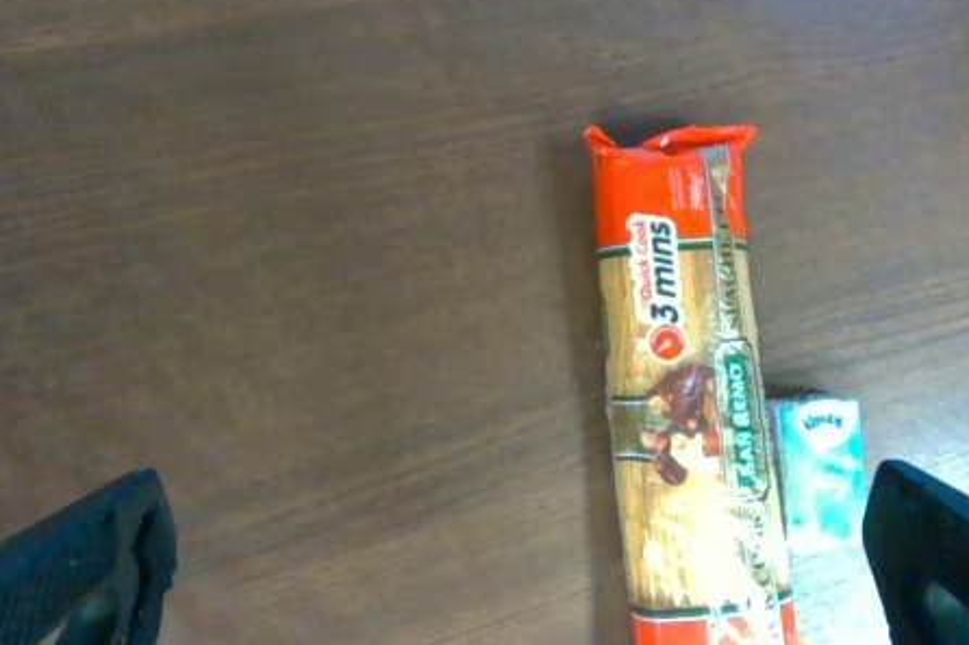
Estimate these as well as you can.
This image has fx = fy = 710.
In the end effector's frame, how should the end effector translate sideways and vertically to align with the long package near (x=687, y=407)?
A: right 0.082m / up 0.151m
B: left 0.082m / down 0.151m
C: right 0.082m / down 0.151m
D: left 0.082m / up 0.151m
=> C
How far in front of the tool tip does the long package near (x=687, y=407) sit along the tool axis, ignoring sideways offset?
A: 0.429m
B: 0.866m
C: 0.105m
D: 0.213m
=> D
